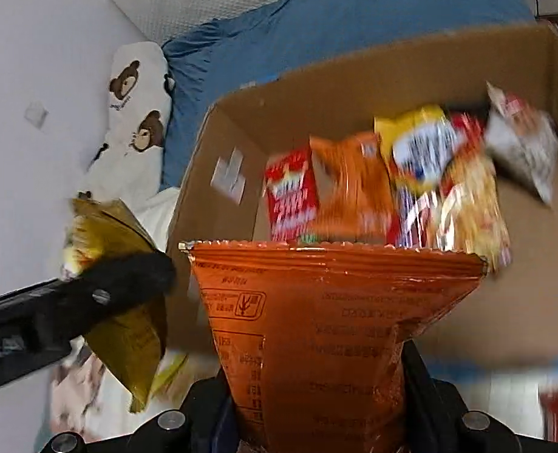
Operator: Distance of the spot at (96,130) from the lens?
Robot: 1240 mm or so.
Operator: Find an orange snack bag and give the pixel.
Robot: (325,344)
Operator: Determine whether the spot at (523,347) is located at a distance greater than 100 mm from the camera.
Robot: Yes
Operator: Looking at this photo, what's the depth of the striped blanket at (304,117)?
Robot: I'd need a view that shows the striped blanket, and this one doesn't.
